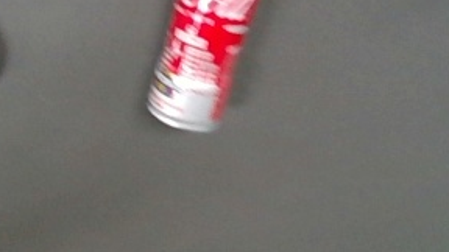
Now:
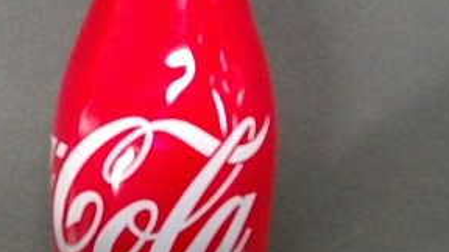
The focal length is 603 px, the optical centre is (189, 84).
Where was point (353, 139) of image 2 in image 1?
out of view
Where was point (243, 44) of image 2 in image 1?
out of view
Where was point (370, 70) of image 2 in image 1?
out of view
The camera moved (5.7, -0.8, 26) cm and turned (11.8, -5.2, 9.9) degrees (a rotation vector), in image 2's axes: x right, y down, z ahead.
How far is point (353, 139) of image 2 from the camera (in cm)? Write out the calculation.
Same point in image 1: out of view, so can't triangulate
Depth by eye: about 16.7 cm
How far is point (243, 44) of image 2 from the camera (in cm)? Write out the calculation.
Same point in image 1: out of view, so can't triangulate
Depth by eye: about 12.1 cm
